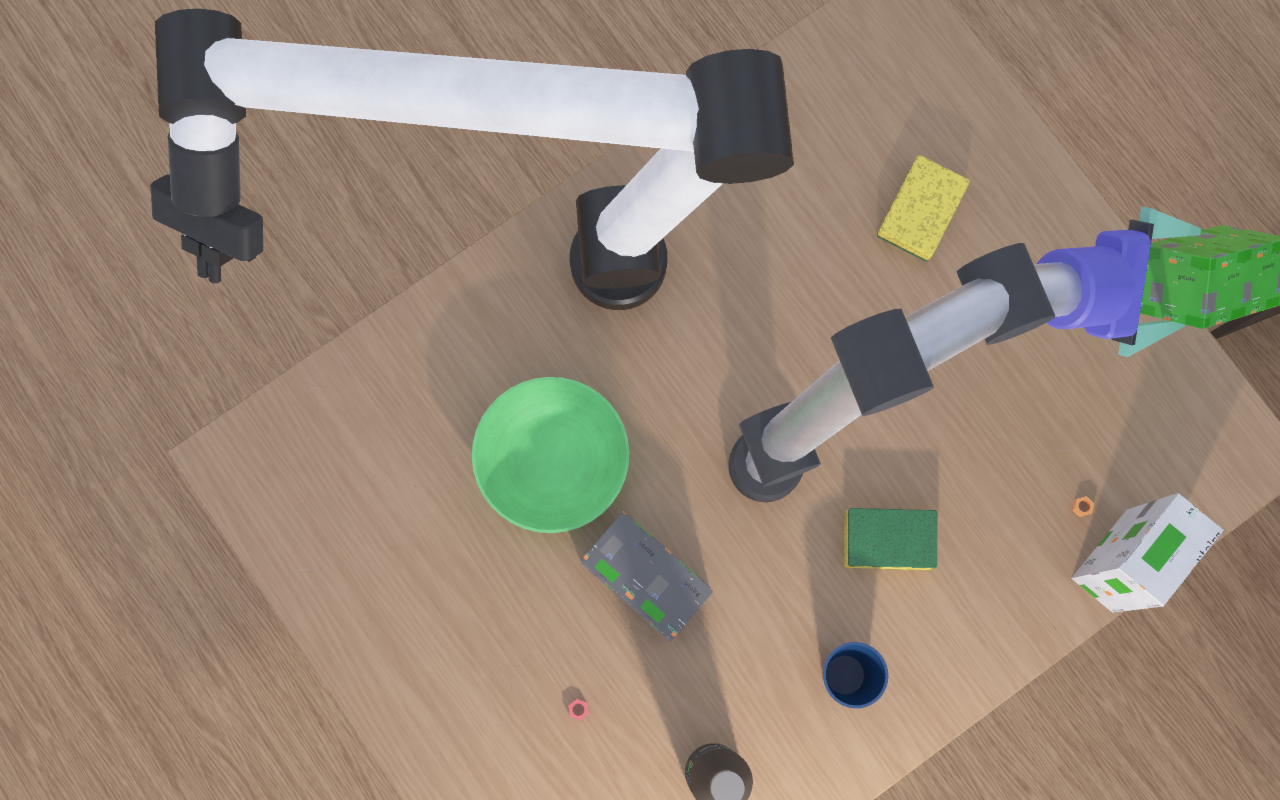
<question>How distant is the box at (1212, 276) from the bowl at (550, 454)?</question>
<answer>0.69 m</answer>
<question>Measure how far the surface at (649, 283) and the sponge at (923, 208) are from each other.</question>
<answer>0.31 m</answer>
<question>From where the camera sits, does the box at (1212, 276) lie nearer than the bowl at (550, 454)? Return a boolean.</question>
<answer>true</answer>
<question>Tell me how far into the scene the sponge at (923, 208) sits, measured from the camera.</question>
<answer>1.75 m</answer>
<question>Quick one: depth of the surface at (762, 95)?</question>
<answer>1.29 m</answer>
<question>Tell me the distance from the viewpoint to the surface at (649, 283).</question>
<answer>1.72 m</answer>
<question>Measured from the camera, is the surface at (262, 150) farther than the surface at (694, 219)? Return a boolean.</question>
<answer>true</answer>
